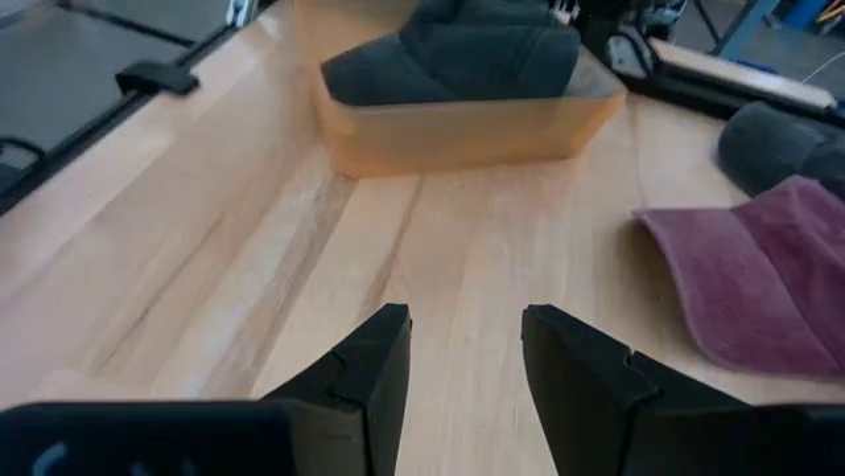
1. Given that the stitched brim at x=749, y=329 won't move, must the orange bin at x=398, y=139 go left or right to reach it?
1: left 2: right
2
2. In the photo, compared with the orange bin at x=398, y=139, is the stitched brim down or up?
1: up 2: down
2
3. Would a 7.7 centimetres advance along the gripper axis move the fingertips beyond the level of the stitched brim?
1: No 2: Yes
1
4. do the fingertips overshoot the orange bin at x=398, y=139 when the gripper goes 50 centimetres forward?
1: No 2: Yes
2
